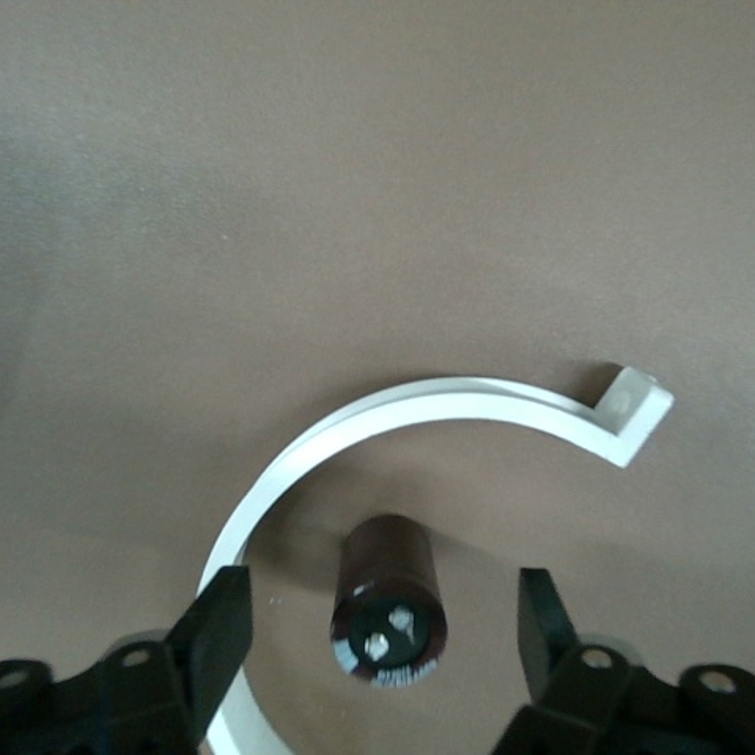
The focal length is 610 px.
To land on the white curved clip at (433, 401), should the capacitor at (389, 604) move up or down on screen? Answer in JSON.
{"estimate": "up"}
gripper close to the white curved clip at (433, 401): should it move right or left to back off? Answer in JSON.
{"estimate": "left"}
